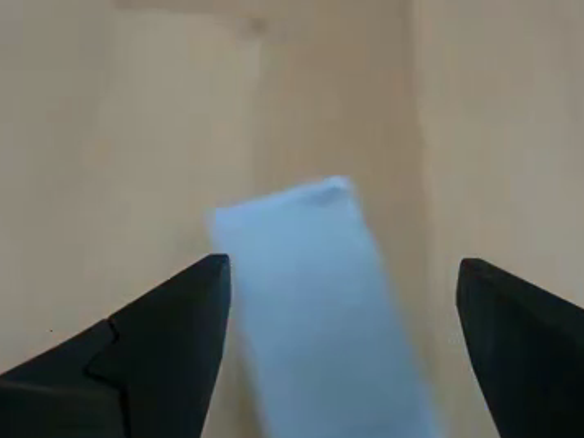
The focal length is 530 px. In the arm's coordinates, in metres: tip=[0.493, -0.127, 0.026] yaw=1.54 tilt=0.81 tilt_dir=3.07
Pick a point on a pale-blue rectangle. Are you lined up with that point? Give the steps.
Pale-blue rectangle: pixel (327, 329)
Going straight down, the gripper lands at: (336, 291)
Gap right in the picture: about -0.002 m
Gap up in the picture: about -0.009 m
Picture right, in the arm's axes = (cos(yaw), sin(yaw)) = (cos(1.54), sin(1.54)) = (0.031, 1.000)
Picture up, in the arm's axes = (-sin(yaw), cos(yaw)) = (-1.000, 0.031)
Move = gap right * picture right + gap up * picture up = -0.002 * (0.031, 1.000) + (-0.009) * (-1.000, 0.031) = (0.009, -0.002) m
Goal = tip + move = (0.493, -0.127) + (0.009, -0.002) = (0.502, -0.129) m
Distance to move = sqrt(0.009^2 + (-0.002)^2) = 0.009 m
Lined up (within 0.02 m)? 0.009 < 0.02, so yes
